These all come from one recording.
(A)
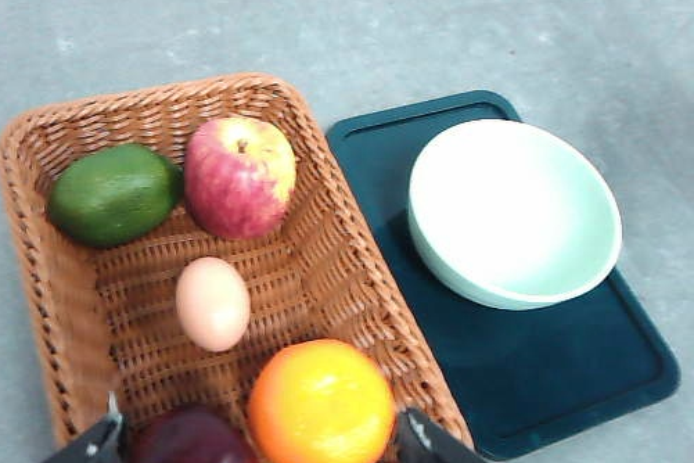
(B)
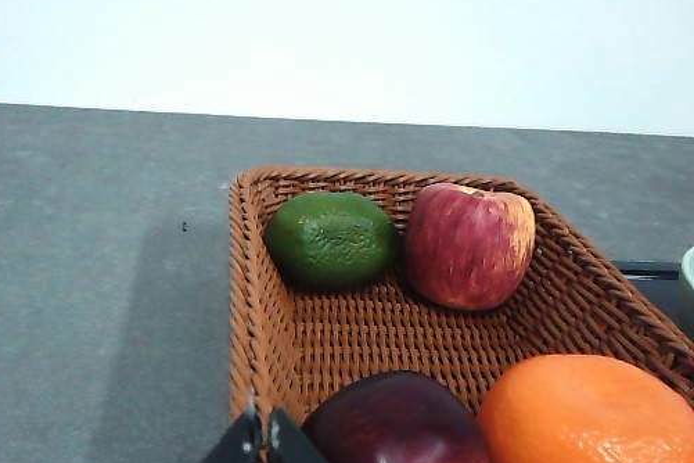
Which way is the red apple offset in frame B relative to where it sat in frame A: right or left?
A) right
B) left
A

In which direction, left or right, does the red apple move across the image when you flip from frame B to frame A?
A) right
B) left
B

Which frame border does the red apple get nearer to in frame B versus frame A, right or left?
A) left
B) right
B

